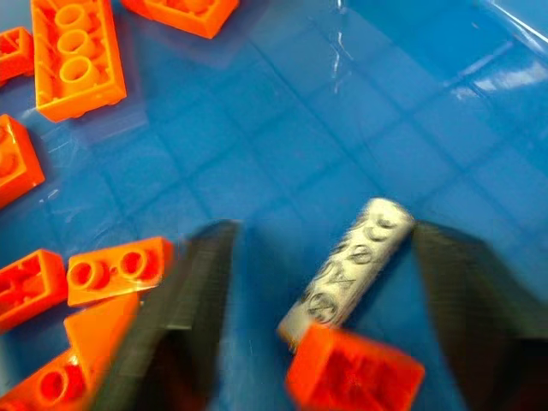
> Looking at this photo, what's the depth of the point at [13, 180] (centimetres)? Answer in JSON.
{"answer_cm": 12.5}
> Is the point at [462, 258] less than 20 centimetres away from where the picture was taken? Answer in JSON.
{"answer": true}
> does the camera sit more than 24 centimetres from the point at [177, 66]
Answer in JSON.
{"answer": false}
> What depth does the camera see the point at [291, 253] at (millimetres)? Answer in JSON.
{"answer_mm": 109}
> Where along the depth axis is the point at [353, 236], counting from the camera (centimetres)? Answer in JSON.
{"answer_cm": 9.8}
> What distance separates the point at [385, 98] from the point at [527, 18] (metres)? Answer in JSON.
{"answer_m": 0.064}
